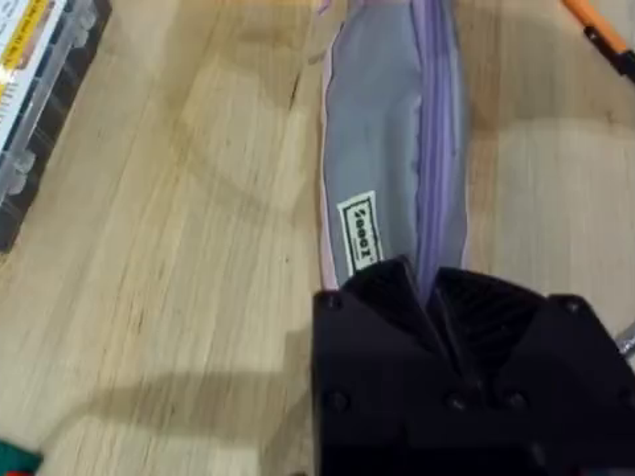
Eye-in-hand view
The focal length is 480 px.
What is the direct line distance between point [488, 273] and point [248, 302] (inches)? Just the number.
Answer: 5.6
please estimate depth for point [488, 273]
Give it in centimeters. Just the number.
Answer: 28.9
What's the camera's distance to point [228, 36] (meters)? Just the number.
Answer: 0.338
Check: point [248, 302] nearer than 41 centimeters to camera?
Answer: Yep
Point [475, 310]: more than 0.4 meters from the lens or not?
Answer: Nope
